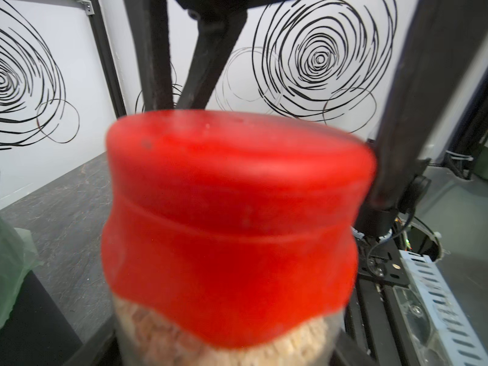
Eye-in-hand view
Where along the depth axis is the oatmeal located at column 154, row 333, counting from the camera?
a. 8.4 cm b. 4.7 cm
b.
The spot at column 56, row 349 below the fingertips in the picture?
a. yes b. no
a.
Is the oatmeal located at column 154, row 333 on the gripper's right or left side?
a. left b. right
a.
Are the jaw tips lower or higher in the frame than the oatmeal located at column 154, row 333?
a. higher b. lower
a.
